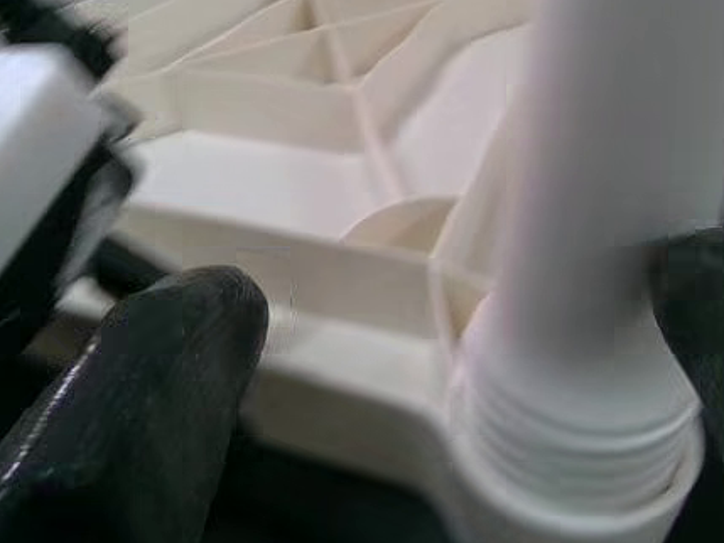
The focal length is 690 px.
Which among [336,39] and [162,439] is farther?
[336,39]

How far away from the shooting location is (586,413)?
0.386 ft

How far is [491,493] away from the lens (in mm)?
141

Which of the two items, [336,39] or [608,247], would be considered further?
[336,39]

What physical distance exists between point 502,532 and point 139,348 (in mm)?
102

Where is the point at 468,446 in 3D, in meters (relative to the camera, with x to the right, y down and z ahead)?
(0.023, 0.037, 0.146)

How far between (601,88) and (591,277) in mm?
29

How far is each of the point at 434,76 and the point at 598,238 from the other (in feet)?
0.986

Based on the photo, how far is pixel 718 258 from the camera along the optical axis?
0.079 metres

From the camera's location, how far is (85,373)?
6.7 centimetres

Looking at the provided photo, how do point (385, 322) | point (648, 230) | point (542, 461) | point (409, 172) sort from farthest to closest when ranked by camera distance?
point (409, 172)
point (385, 322)
point (542, 461)
point (648, 230)

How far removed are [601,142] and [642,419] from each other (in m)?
0.053

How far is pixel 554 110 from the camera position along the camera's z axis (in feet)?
0.299

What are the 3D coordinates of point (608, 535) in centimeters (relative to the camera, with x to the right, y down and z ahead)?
(4.7, 5.0, 13.1)

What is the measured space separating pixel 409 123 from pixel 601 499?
237 mm

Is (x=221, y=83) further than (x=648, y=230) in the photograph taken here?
Yes

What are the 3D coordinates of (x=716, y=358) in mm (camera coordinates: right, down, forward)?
(41, 10, 77)

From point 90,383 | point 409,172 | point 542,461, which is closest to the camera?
point 90,383

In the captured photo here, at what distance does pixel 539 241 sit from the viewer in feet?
0.336

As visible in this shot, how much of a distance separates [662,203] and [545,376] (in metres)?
0.040

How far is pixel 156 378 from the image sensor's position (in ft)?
0.224

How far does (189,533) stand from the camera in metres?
0.072

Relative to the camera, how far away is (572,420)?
12.0 centimetres
